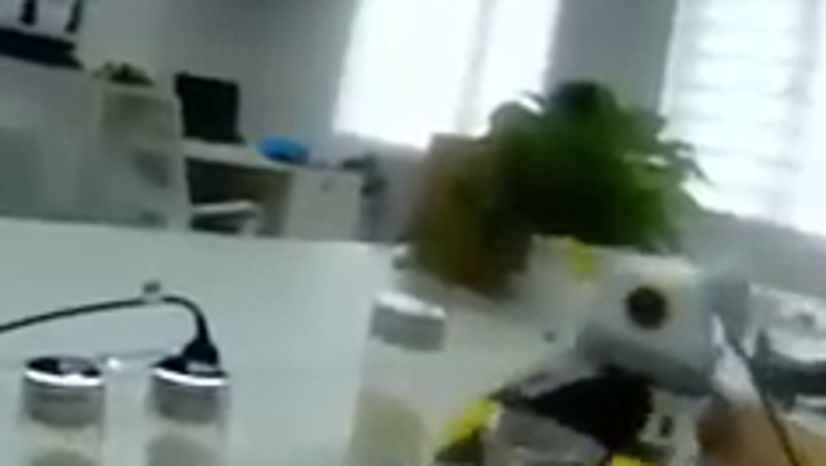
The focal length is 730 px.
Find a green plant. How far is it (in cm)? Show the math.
Pixel: (582, 162)
Endpoints: (487, 155), (699, 172)
Span in the image = √((699 - 487)² + (172 - 155)²) = 213 px
Real span ≈ 34.9 cm
Distance from the camera = focal length × real span / span in the image = 730 × 34.9 / 213 = 119.6 cm
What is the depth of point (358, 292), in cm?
108.2
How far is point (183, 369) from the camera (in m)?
0.39
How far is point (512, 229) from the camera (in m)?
1.17
